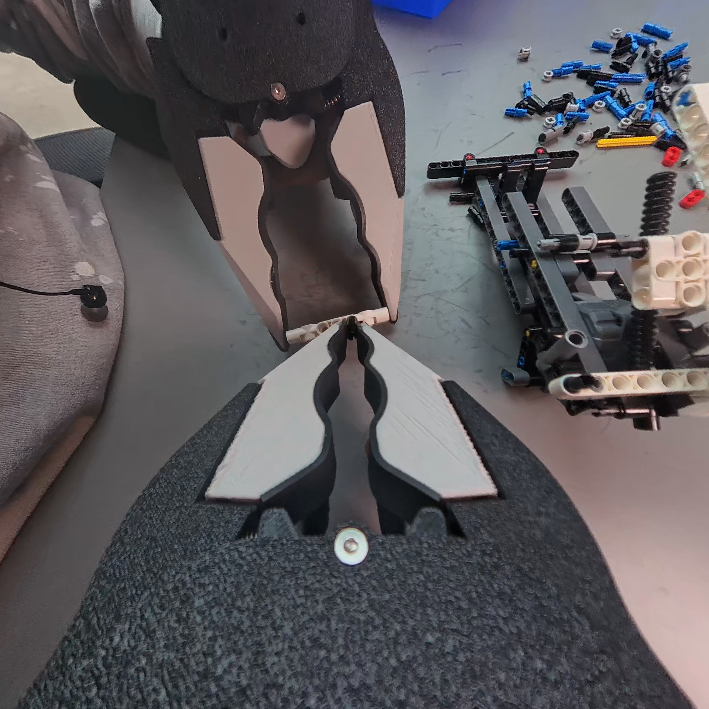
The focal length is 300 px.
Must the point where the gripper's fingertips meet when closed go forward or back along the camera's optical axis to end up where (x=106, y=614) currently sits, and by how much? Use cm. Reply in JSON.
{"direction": "back", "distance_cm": 10.6}

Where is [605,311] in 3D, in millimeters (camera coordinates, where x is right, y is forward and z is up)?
(101, 120, 17)

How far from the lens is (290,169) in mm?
181

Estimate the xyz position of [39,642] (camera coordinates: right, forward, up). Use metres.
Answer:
(-0.145, 0.137, -0.133)

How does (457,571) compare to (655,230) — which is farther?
(655,230)

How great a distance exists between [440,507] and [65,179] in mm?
341

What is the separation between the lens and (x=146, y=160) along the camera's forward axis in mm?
249

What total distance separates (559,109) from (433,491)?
0.319m

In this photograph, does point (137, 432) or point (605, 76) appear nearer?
point (137, 432)

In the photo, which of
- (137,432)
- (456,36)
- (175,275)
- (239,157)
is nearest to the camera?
(239,157)

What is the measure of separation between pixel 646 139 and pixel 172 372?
366 mm

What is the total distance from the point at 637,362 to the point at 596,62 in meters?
0.312

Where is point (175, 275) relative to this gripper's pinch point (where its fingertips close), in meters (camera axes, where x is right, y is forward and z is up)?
(-0.124, 0.054, 0.040)

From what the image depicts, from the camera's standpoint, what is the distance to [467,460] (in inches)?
2.80

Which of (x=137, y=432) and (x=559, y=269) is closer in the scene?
(x=559, y=269)

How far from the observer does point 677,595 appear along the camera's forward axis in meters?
0.128

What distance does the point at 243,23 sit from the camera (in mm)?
112

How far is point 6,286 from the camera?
0.530 ft

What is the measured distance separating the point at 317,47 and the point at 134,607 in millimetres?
177

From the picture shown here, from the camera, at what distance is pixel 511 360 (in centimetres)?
17.0

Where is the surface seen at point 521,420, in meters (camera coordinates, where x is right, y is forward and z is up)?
(0.089, 0.158, -0.035)

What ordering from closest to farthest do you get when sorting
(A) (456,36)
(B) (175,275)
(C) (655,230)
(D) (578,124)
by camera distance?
(C) (655,230) < (B) (175,275) < (D) (578,124) < (A) (456,36)

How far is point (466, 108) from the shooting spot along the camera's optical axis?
0.247 m

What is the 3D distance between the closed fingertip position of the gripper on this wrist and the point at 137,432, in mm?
138

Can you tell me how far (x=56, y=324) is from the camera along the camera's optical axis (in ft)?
0.565

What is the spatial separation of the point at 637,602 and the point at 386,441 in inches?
5.98

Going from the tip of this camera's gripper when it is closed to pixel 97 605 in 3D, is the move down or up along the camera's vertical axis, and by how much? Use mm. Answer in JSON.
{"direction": "down", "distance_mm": 55}
